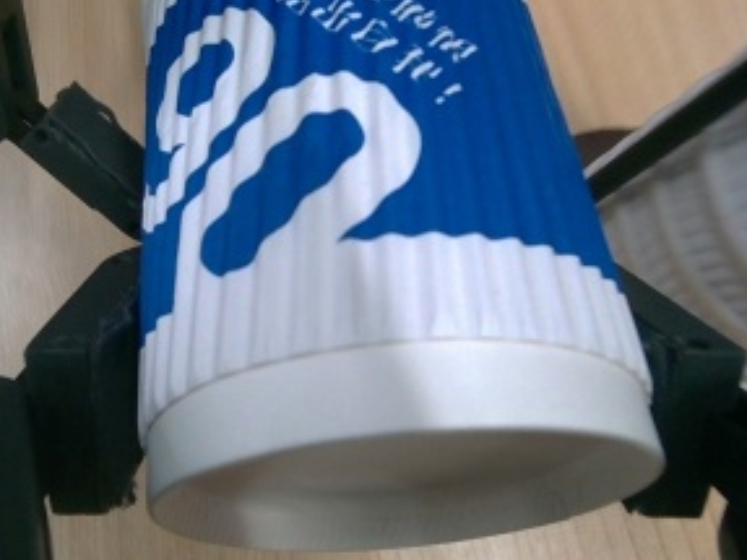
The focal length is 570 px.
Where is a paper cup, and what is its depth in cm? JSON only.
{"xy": [394, 386], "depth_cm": 4.9}
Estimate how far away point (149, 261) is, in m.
0.07
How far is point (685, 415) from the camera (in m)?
0.07
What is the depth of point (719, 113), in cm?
10.5
